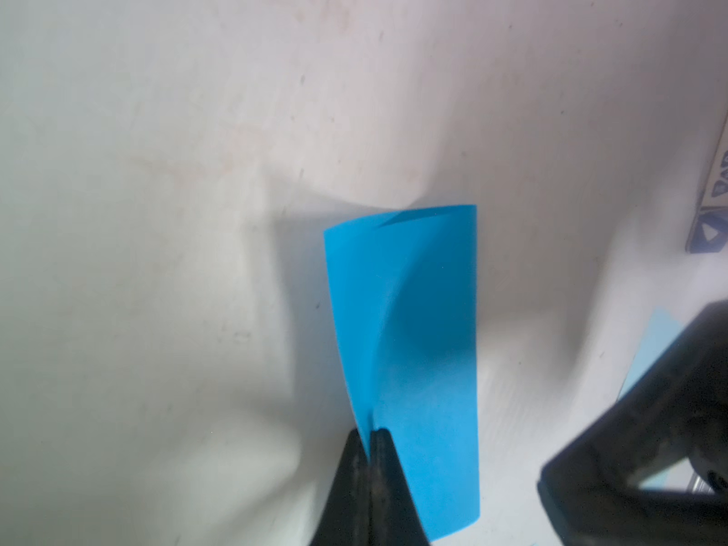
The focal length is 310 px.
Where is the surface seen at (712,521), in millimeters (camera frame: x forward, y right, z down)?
(71, 83, 56)

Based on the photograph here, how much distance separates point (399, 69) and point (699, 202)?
0.633ft

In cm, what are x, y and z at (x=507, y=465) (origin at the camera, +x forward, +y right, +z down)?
(13.5, 6.4, 8.0)

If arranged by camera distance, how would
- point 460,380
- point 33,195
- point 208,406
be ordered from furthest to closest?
point 460,380 → point 208,406 → point 33,195

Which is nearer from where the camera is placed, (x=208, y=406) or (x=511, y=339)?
(x=208, y=406)

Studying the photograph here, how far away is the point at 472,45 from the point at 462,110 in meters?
0.016

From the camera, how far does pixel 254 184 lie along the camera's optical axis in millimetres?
69

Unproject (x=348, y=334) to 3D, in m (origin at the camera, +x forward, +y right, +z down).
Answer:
(0.089, -0.004, 0.017)

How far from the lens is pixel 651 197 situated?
5.46 inches

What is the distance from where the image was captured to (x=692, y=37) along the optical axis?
0.415ft

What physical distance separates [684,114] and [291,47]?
0.181m

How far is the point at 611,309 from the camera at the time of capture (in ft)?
0.466

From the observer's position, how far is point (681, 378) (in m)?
0.088

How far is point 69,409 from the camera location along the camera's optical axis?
6.5 cm

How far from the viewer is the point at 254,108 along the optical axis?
0.065 meters

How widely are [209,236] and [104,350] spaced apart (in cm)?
3.0

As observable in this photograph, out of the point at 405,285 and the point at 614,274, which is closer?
the point at 405,285

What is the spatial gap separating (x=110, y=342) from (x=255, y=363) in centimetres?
3.0

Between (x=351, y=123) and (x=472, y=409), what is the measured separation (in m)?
0.104

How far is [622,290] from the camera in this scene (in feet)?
0.471

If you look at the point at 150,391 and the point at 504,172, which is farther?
the point at 504,172

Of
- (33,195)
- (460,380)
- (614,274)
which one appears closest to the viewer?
(33,195)

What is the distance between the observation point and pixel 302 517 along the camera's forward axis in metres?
0.097
